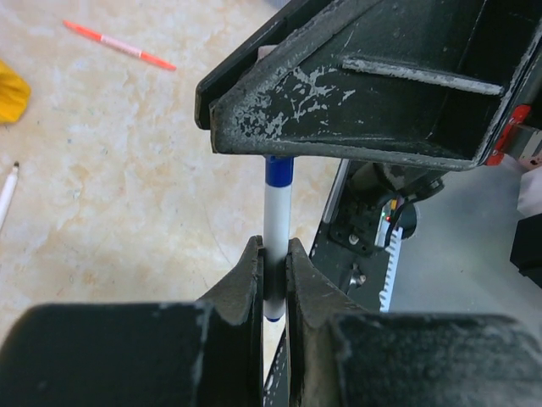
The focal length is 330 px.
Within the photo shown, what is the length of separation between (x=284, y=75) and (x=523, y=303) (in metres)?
0.657

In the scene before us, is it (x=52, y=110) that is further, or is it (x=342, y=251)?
(x=342, y=251)

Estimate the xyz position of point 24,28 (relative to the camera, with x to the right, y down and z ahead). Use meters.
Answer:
(-0.290, -0.203, 0.378)

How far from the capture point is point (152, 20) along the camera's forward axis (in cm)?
45.7

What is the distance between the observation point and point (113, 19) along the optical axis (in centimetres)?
43.2

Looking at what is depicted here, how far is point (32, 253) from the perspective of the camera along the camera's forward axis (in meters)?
0.305

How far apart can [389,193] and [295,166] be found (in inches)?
5.13

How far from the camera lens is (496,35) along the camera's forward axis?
8.9 cm

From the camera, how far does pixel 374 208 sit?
0.473m

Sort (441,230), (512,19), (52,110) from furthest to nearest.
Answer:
1. (441,230)
2. (52,110)
3. (512,19)

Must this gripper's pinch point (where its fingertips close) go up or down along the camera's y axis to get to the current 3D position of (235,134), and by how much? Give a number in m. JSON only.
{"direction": "up", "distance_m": 0.036}

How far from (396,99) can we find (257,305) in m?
0.067

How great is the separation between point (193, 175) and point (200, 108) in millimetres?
318

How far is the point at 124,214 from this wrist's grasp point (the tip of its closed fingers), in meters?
0.258

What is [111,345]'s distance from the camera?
0.033m

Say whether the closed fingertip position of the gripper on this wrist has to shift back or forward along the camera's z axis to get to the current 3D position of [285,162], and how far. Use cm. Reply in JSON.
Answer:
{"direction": "back", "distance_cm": 4.7}

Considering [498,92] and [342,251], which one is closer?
[498,92]

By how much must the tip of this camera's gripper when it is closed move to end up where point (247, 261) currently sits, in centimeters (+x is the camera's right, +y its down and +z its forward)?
(-1.0, 0.0, -3.8)

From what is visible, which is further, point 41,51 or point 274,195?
point 41,51

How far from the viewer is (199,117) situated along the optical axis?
0.091m

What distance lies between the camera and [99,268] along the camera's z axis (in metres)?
0.323

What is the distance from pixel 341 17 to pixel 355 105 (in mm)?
22

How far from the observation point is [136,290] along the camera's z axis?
1.081 ft

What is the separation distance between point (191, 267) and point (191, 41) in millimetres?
323

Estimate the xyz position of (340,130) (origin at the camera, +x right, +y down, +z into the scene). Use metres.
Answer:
(0.018, -0.020, 0.090)

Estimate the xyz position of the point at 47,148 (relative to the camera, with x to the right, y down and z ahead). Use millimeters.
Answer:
(-239, -58, 342)

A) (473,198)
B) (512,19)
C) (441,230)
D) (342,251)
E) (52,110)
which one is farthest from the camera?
(473,198)
